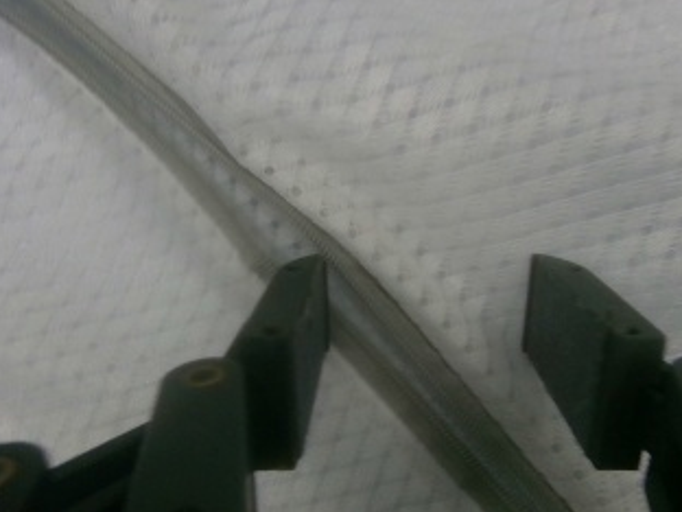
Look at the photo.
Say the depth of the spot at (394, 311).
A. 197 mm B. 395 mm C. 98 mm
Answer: C.
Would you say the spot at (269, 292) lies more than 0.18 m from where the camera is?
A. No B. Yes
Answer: A.
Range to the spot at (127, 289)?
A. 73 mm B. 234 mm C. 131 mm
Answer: C.
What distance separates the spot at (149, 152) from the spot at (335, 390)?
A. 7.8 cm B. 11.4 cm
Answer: A.
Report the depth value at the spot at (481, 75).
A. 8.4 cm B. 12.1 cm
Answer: B.
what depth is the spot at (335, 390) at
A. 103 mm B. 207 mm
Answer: A.
